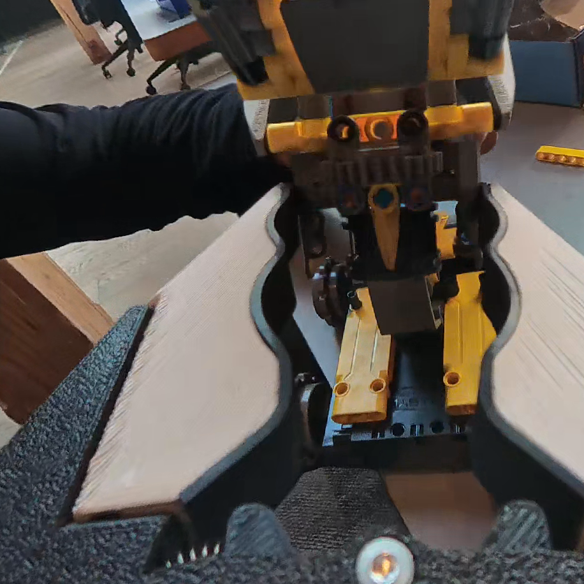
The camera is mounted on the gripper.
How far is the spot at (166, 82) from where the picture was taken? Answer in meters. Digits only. 3.575
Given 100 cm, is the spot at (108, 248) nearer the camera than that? Nope.
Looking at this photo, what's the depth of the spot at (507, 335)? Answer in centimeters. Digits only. 8.1
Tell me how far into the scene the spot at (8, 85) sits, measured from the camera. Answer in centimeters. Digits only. 509.6
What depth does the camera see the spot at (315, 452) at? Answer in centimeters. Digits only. 23.8
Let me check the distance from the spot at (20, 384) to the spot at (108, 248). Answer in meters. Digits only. 1.122
